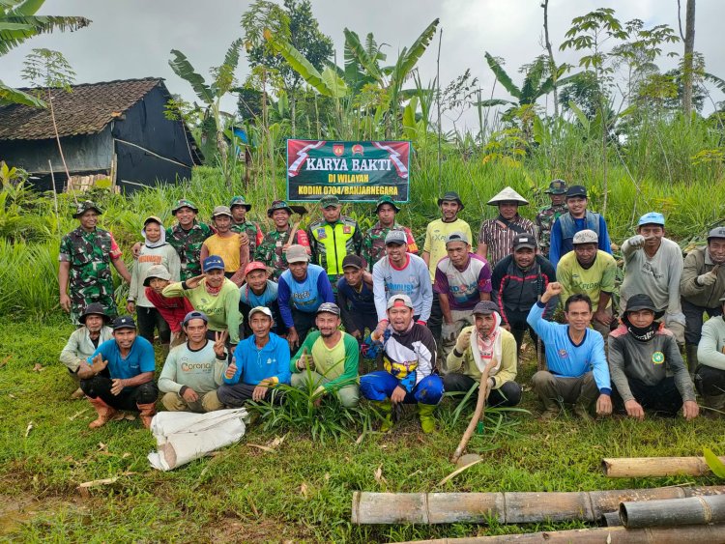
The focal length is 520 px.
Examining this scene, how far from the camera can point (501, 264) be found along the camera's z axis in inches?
199

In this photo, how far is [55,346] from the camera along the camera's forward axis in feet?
22.0

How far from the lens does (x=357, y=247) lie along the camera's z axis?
5.96 meters

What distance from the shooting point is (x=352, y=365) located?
4660 millimetres

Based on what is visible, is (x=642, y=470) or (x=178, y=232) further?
(x=178, y=232)

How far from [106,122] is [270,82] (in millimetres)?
8504

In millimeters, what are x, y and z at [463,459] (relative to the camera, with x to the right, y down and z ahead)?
(755, 1401, 3881)

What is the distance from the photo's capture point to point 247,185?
9.37 metres

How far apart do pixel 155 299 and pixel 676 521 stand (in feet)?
15.5

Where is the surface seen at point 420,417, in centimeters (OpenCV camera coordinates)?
(50, 126, 448)

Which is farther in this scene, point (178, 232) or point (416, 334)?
point (178, 232)

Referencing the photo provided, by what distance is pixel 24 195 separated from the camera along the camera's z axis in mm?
10383

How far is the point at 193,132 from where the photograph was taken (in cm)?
1282

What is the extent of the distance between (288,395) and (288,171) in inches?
152

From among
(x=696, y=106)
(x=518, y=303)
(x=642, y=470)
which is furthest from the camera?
(x=696, y=106)

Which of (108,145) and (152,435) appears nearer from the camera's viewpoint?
(152,435)

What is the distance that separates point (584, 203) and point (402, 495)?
12.1 feet

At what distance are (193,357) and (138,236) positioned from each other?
490cm

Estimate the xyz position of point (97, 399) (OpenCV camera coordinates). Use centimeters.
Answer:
(-246, 118, 482)

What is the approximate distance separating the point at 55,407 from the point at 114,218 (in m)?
4.74

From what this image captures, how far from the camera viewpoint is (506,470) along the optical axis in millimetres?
3734

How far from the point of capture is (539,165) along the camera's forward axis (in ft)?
31.2

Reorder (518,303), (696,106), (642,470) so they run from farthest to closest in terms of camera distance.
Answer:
(696,106), (518,303), (642,470)
